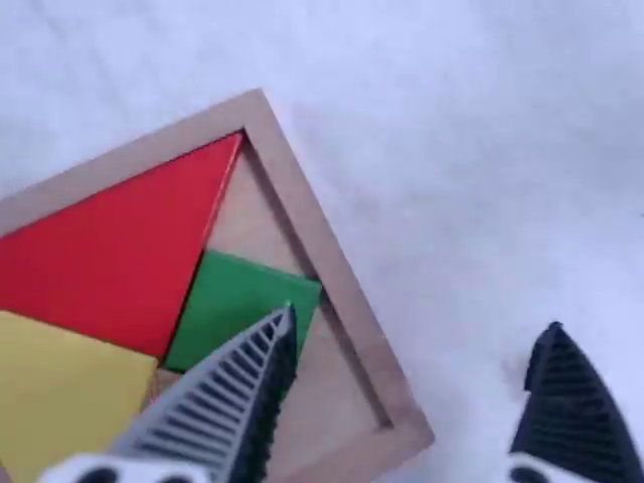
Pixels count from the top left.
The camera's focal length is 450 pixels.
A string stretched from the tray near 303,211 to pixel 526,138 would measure 0.08m.
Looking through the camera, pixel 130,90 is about 0.13m away.
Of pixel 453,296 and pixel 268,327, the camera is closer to pixel 268,327.
